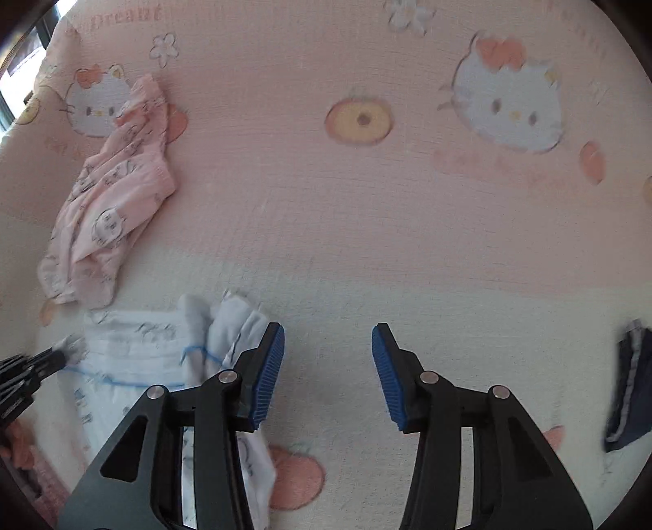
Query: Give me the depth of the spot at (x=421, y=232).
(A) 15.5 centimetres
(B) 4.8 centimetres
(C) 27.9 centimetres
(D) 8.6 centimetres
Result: A
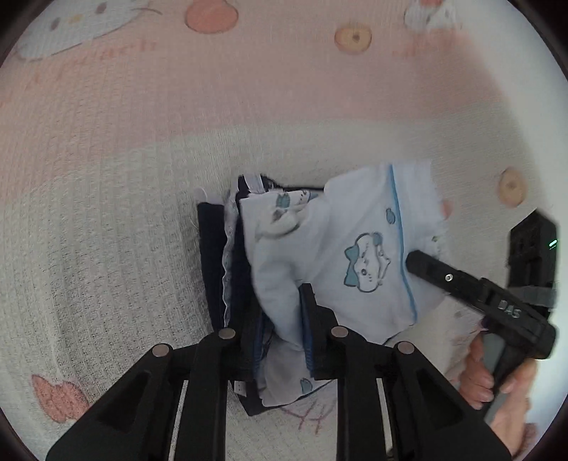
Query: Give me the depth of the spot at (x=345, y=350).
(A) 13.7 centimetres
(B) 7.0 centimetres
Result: B
